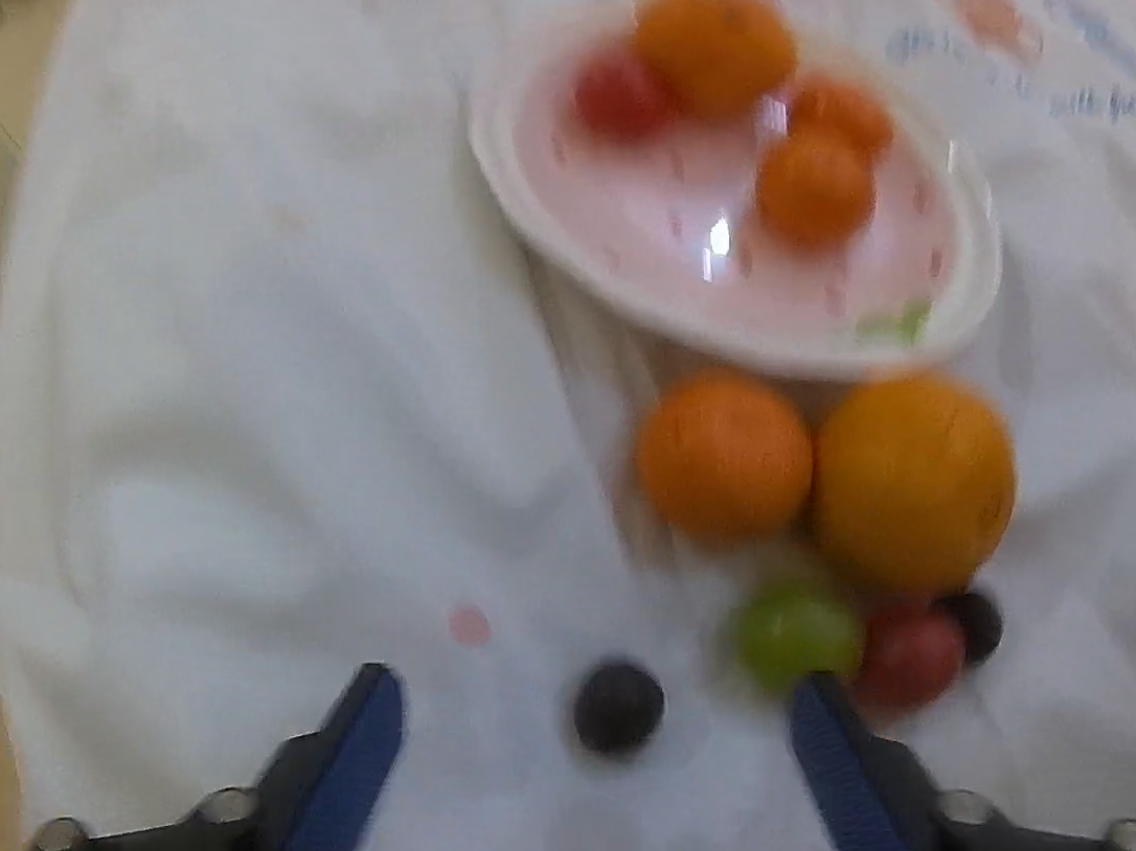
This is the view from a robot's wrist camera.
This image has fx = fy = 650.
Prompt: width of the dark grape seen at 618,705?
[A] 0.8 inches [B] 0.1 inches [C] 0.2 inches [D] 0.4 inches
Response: A

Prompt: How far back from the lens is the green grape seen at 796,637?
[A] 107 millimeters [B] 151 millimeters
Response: B

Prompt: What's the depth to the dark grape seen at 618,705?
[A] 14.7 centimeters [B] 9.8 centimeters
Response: A

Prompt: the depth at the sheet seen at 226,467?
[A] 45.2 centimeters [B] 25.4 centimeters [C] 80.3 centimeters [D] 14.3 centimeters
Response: D

